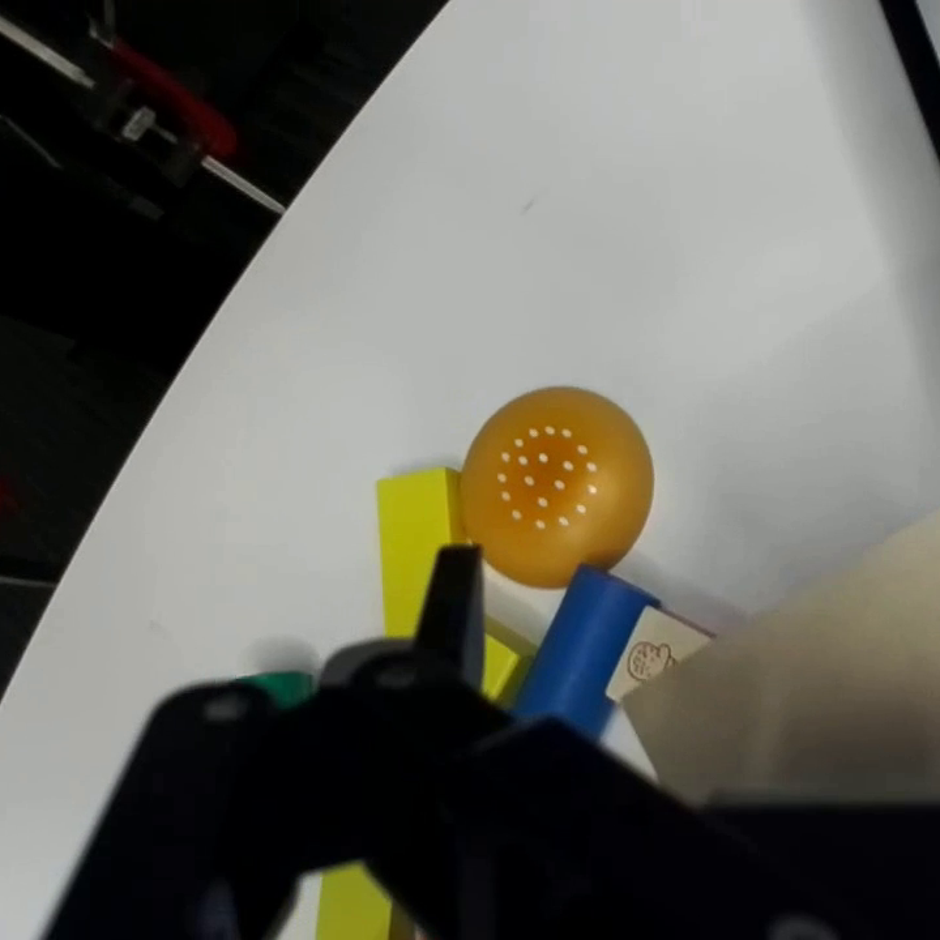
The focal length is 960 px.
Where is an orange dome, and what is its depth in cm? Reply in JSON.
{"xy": [558, 465], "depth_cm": 31.5}
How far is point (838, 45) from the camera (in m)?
0.324
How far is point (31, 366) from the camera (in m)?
1.530
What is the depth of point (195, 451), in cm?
39.5
